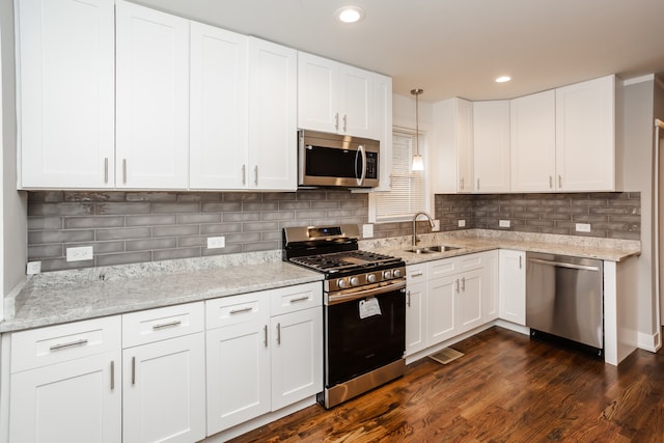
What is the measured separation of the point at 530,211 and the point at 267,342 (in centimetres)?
351

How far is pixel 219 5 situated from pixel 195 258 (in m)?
1.60

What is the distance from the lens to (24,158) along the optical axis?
5.71 ft

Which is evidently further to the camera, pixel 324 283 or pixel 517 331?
pixel 517 331

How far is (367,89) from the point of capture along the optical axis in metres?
2.98

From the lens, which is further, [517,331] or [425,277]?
[517,331]

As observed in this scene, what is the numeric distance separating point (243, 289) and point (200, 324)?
286mm

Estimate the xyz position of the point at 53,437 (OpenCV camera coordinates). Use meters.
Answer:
(-1.23, 0.95, 1.57)

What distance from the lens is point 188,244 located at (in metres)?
2.48

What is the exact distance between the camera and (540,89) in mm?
3605

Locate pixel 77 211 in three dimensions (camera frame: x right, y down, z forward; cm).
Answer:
(-152, -6, 212)

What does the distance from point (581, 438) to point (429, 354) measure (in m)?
1.30

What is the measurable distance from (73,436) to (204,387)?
590 millimetres

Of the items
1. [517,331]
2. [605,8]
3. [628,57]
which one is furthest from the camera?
[517,331]

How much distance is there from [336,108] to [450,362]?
2371 millimetres

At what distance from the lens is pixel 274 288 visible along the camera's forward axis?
2.19m

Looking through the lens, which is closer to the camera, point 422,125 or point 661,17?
point 661,17

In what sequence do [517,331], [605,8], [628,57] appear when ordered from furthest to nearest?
[517,331]
[628,57]
[605,8]

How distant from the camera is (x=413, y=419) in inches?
90.9

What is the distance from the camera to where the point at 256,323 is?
6.97 ft

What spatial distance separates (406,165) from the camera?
398cm

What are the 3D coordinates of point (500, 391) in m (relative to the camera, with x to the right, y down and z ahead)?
(1.25, 1.26, 2.63)

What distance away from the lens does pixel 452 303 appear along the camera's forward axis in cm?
336
